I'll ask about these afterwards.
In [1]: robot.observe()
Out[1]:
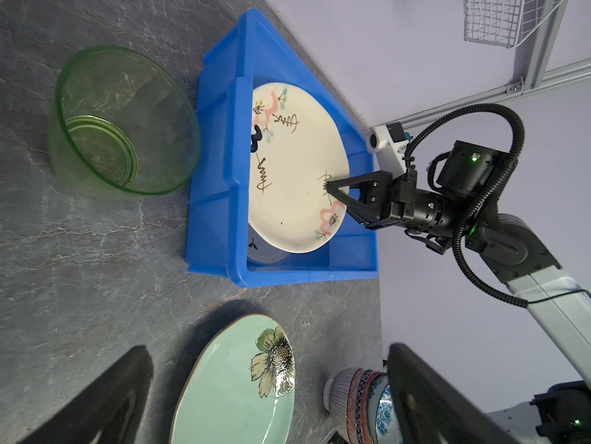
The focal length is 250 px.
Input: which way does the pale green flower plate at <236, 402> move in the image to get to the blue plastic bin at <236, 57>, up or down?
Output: up
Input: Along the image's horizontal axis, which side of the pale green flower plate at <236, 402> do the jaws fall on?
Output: right
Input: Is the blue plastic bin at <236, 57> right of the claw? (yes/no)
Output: no
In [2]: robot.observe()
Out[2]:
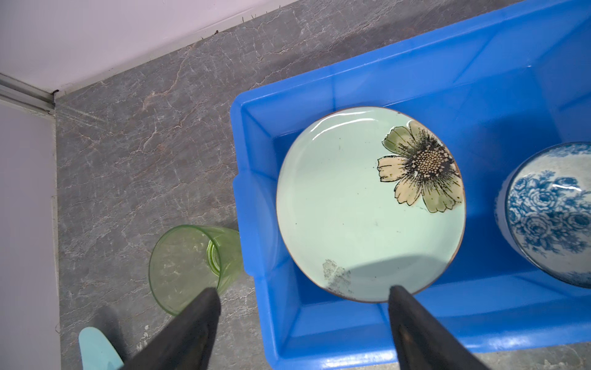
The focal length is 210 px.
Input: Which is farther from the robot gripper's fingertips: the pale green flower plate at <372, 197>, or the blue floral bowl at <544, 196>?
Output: the blue floral bowl
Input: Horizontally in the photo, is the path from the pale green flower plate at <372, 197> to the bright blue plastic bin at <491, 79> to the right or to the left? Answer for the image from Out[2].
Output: right
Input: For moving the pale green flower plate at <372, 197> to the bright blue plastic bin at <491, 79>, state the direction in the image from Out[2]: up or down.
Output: up
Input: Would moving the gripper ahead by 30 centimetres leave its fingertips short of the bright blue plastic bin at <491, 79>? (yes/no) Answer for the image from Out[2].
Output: no
